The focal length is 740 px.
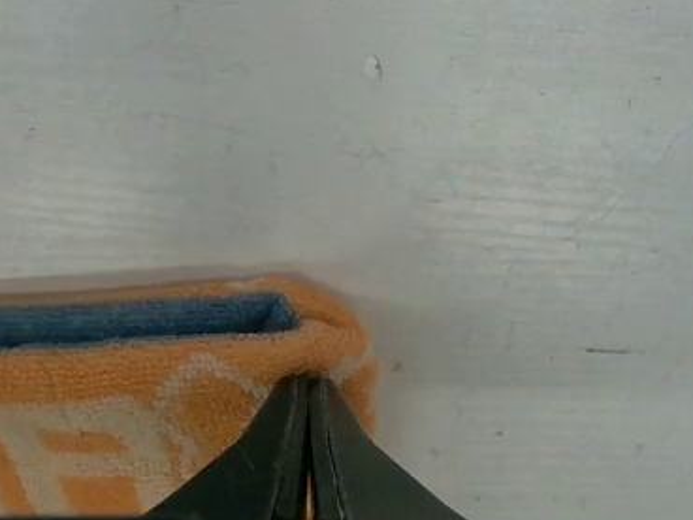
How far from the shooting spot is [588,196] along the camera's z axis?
15.7 cm

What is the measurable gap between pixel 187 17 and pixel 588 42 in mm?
76

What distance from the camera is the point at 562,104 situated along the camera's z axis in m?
0.149

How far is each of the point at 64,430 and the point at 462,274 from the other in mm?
91

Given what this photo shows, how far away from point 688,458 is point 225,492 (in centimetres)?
14.0

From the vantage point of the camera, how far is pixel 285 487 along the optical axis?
0.089 metres

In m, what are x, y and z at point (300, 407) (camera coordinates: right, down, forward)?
(-0.008, 0.025, 0.123)

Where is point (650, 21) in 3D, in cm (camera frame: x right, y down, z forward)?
(5.7, -4.5, 14.4)

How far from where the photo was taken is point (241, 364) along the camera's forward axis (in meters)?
0.142

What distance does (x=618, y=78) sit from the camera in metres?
0.148

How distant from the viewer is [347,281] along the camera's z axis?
0.532 feet

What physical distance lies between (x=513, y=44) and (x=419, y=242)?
4.3cm

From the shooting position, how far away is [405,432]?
0.177 metres

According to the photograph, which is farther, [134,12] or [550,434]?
[550,434]

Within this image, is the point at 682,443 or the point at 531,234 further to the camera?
the point at 682,443

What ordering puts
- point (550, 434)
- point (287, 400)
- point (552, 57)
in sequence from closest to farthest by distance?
point (287, 400)
point (552, 57)
point (550, 434)

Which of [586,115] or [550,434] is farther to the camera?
[550,434]

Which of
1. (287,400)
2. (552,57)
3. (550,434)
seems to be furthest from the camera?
(550,434)

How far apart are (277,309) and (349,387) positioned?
23 millimetres

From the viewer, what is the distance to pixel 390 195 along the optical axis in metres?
0.155

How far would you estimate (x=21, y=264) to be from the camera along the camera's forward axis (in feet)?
0.520

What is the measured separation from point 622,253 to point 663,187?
0.016 metres

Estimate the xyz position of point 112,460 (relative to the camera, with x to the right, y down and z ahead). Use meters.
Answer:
(-0.050, 0.043, 0.155)
